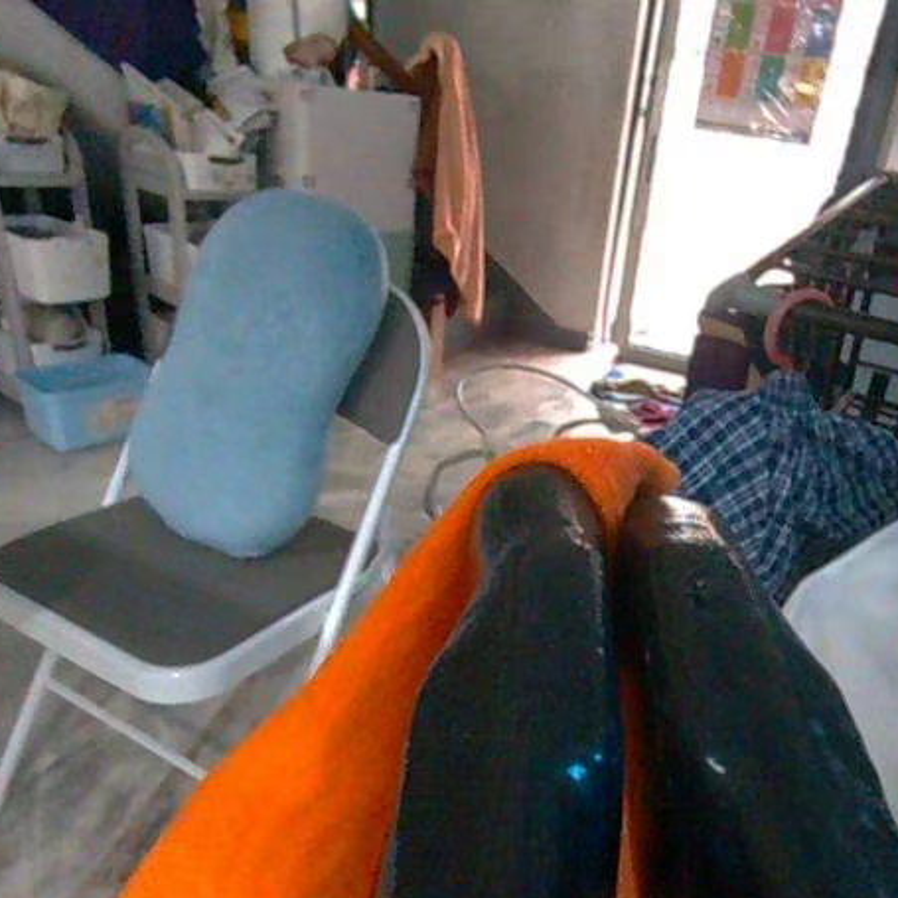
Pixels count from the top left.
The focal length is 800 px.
the blue cushion overall length: 45.8 cm
nearer of the blue cushion and the orange cloth seen at (269, 859): The orange cloth
